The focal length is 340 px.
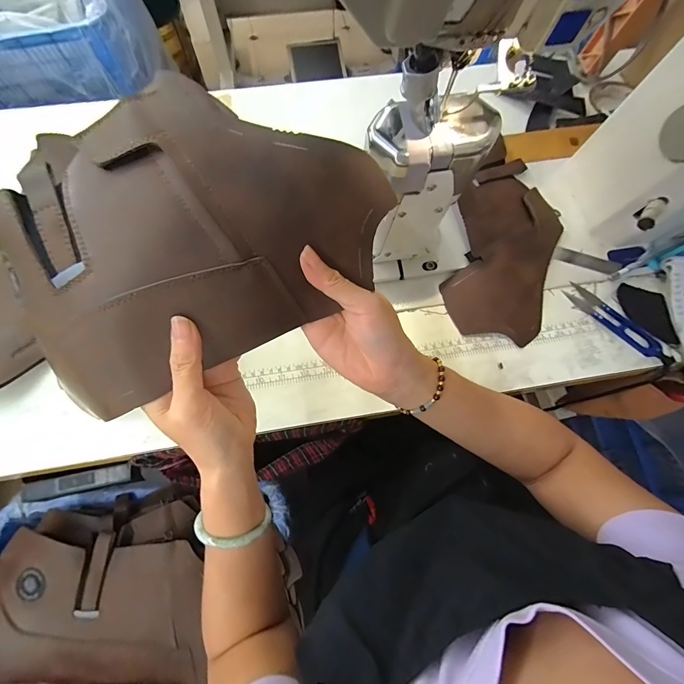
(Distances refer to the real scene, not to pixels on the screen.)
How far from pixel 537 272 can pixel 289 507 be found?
454 millimetres

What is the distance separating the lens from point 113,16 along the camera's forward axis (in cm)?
89.1

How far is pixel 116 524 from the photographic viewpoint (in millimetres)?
433

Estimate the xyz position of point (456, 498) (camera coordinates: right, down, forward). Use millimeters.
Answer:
(106, 145, 312)

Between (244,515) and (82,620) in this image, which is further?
(82,620)

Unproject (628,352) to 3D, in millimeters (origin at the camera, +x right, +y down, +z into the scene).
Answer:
(332, 12, 391)

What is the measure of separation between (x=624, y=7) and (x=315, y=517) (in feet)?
2.771

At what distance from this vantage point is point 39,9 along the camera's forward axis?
89.3 cm

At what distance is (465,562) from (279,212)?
0.273 meters

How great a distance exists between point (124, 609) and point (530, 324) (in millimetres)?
571

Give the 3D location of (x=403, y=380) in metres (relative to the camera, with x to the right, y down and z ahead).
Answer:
(0.047, 0.029, 0.256)

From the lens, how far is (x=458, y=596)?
0.712 feet

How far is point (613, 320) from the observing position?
0.397m

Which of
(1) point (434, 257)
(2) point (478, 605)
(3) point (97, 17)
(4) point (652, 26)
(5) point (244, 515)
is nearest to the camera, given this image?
(2) point (478, 605)

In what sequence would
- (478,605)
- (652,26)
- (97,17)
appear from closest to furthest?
(478,605), (652,26), (97,17)

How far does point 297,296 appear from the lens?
0.239 m

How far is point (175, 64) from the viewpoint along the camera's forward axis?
127.6 cm

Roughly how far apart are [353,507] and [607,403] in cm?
40.1

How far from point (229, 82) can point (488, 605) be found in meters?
1.829

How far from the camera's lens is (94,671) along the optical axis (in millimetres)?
391

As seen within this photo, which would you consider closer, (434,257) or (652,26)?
(434,257)

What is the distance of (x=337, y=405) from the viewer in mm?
362
